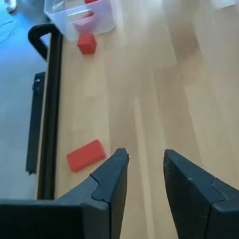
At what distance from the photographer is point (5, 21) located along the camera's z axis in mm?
2159

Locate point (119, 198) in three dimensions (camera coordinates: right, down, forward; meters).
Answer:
(0.000, 0.028, 0.075)

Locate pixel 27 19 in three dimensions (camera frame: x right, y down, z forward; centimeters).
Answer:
(-88.2, -95.4, 208.2)

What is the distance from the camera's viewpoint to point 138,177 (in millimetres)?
335

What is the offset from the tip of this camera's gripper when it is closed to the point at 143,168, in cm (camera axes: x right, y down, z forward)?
(2.5, 5.7, 22.9)

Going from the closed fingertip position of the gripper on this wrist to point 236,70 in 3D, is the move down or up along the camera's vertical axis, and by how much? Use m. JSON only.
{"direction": "up", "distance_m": 0.106}

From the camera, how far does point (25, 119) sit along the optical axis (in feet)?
5.015

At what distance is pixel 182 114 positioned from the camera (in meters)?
0.361

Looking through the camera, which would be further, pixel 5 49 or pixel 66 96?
pixel 5 49

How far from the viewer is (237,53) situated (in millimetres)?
385

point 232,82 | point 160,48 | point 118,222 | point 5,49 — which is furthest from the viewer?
point 5,49

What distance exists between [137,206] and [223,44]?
33.1 centimetres

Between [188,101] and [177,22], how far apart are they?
0.197 metres

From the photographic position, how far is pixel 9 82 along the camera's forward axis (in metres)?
1.749

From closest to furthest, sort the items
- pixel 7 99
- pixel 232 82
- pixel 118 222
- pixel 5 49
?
pixel 118 222
pixel 232 82
pixel 7 99
pixel 5 49

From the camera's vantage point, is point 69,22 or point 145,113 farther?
point 69,22

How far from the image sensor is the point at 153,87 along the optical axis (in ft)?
1.311

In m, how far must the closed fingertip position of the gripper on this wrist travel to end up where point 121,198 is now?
0.034

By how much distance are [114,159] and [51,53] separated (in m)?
0.460

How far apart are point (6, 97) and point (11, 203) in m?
1.859

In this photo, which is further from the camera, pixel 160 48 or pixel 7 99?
pixel 7 99

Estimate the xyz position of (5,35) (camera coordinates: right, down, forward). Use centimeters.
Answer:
(-107.0, -79.1, 205.8)

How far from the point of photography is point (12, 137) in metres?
1.484

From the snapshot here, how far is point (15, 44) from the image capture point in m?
1.959

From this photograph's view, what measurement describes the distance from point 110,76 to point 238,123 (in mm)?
248

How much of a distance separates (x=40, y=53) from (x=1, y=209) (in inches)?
22.71

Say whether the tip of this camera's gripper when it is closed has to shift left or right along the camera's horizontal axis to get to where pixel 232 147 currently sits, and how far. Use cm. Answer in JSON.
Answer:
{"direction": "right", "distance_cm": 15.7}
